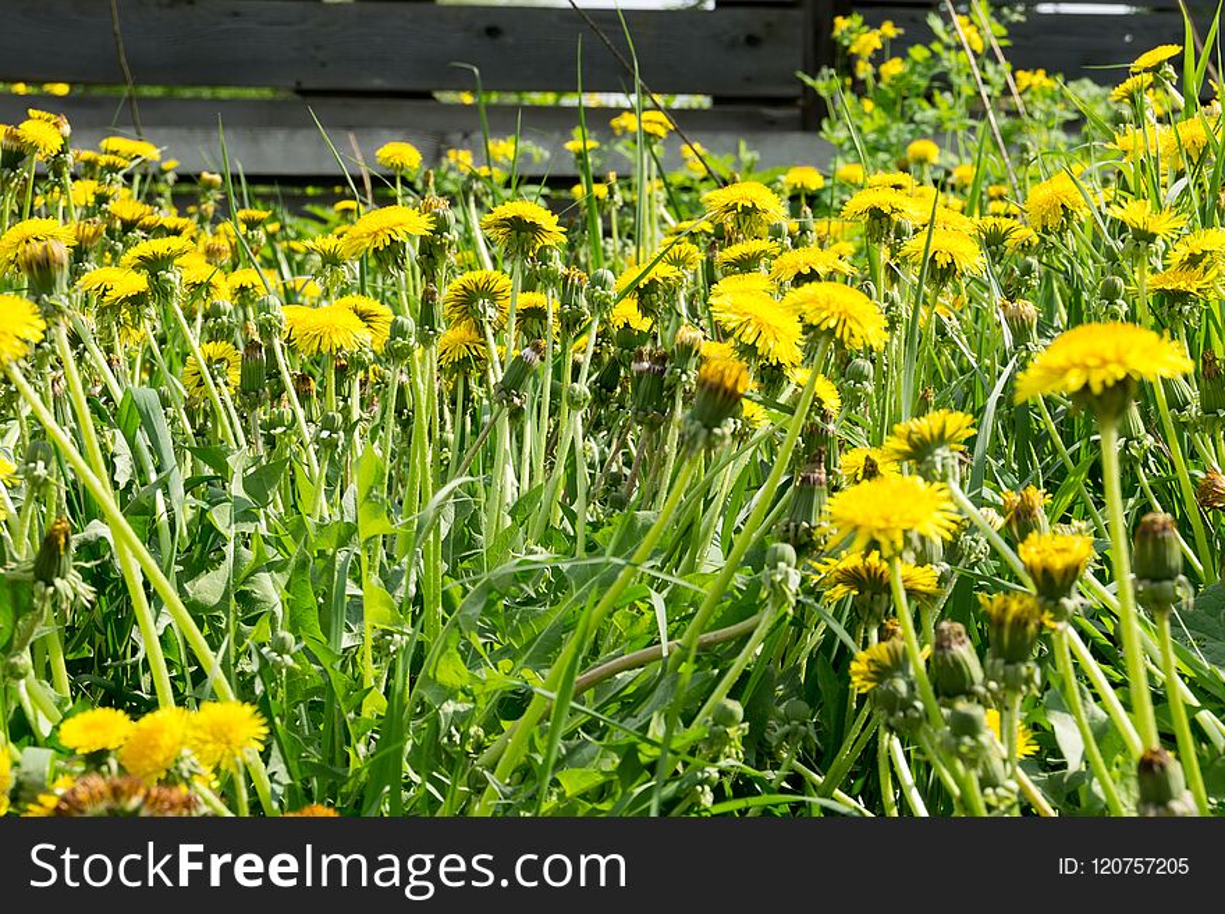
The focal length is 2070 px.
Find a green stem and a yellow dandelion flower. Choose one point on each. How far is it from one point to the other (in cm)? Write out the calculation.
Green stem: pixel (1126, 584), depth ≈ 54.4 cm
Yellow dandelion flower: pixel (1101, 361), depth ≈ 54.0 cm
Offset across the image ≈ 5.9 cm
Depth offset = 54.4 − 54.0 = 0.4 cm
Distance = √(offset across the image² + depth offset²) = √(5.9² + 0.4²) = 5.9 cm
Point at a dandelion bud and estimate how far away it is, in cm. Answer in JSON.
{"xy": [1012, 639], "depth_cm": 55.4}
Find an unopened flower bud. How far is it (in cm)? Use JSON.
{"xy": [954, 662], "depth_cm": 56.6}
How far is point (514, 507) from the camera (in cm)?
83.1
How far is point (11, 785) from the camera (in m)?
0.537
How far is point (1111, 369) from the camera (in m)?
0.536
